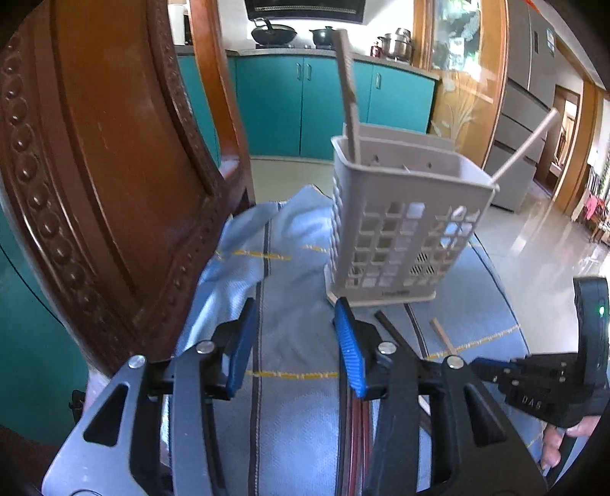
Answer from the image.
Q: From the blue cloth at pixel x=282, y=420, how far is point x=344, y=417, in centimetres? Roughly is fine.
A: Approximately 5 centimetres.
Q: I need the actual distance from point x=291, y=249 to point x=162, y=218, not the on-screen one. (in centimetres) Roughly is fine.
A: Approximately 17 centimetres.
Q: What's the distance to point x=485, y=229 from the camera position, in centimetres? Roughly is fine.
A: Approximately 113 centimetres.
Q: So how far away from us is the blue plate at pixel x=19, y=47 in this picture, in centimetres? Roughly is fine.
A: The camera can't see the blue plate from here.
